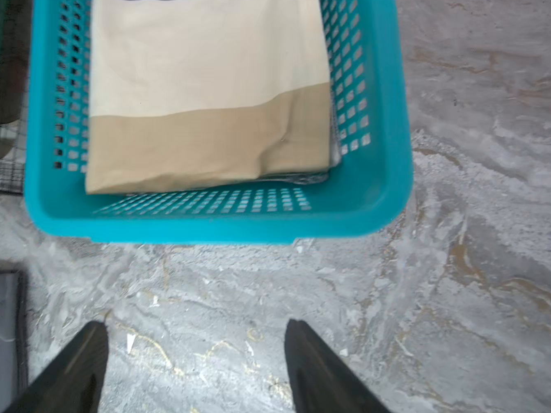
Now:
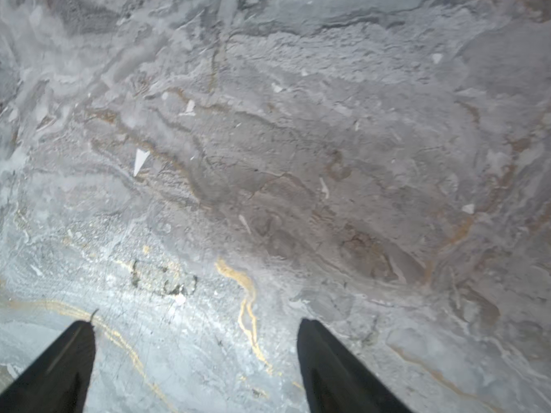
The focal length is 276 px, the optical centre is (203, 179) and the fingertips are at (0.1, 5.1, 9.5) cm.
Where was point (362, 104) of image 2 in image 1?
[261, 286]
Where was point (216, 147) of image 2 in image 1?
[176, 327]
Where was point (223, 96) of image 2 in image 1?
[174, 291]
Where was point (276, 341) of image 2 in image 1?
out of view
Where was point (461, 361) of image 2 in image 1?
out of view
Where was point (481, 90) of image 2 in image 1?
[331, 268]
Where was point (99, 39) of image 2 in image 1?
[93, 260]
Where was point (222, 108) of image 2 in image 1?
[175, 298]
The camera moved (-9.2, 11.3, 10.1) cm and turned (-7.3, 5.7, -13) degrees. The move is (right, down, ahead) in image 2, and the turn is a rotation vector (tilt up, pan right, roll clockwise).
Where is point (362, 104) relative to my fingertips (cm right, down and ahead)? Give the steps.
Same point in image 1: (261, 286)
Lens distortion: small
With the camera's turn undone = (261, 286) rotated by (7.3, -5.7, 13) degrees = (211, 253)
Shift in x = 211 − 362 = -151 px
Pixels from centre = 211 − 203 = 8 px
Depth = (focal length × move right − pixels from centre × move ahead) / shift = (276 × (-9.2) − 8 × 10.1) / (-151) = (-2539.2 − 80.8) / (-151) = -2620 / (-151) = 17.4 cm
Right of the camera ≈ 10.1 cm
Down from the camera ≈ -4.4 cm
Offset = (right, down, depth) − fingertips = (10.1, -4.4, 17.4) − (0.1, 5.1, 9.5) = (10.0, -9.5, 7.9) cm
Between the fingers? no
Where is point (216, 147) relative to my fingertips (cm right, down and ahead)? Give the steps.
Same point in image 1: (176, 327)
Lens distortion: small, but non-square pixels can throw off triangulation
Depth ≈ 19.0 cm
Right of the camera ≈ 0.9 cm
Down from the camera ≈ -2.0 cm
Offset = (right, down, depth) − fingertips = (0.9, -2.0, 19.0) − (0.1, 5.1, 9.5) = (0.8, -7.1, 9.5) cm
Between the fingers? no
